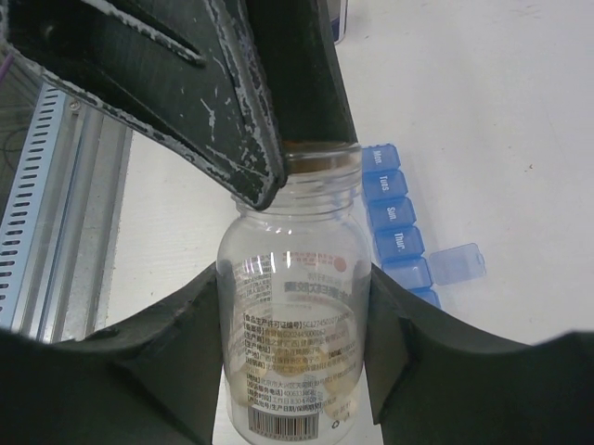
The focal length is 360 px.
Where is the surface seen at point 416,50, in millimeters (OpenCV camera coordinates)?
(138, -205, 419)

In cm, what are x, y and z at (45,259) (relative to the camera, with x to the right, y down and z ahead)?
(-24.6, 3.3, 34.9)

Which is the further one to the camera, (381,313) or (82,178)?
(82,178)

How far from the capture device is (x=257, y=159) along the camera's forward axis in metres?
0.09

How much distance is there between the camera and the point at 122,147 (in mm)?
394

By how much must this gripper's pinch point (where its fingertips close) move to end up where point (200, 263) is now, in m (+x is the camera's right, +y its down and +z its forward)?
(-0.089, 0.018, 0.186)

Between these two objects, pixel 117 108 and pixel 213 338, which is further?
pixel 213 338

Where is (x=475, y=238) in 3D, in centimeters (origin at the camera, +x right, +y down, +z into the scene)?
(16.2, 1.2, 32.8)

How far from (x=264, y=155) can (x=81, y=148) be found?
0.40 metres

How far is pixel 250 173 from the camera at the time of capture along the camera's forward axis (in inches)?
3.47

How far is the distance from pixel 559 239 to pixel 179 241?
0.35 meters

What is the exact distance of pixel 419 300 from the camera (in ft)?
0.33

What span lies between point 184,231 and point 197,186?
0.05 meters

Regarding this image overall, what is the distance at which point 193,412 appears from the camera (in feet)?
0.30

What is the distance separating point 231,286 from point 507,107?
0.39 meters

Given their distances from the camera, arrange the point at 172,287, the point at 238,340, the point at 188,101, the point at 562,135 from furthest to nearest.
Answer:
the point at 562,135, the point at 172,287, the point at 238,340, the point at 188,101

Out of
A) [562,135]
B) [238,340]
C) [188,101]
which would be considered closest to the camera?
[188,101]

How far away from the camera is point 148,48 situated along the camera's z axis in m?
0.09

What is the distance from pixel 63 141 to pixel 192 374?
413 mm

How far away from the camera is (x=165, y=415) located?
0.07 metres

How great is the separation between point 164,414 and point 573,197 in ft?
1.30

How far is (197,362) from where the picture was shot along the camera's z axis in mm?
95

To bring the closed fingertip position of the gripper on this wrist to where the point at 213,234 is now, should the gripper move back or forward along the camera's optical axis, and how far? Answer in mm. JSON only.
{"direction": "forward", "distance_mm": 196}

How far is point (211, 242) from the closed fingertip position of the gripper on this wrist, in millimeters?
209

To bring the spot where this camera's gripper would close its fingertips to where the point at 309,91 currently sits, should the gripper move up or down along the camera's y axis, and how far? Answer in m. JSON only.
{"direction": "up", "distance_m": 0.060}

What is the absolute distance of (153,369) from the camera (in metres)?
0.07

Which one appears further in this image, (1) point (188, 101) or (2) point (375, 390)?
(2) point (375, 390)
